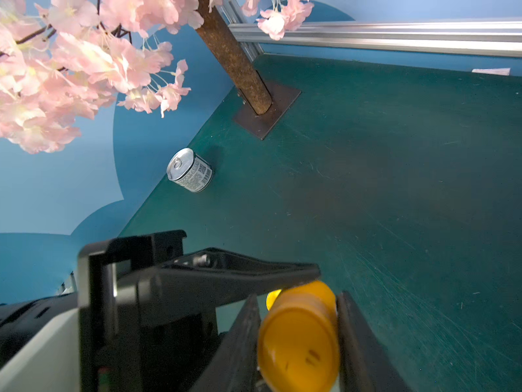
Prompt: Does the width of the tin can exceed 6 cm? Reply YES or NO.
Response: YES

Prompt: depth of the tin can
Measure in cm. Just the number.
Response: 47.4

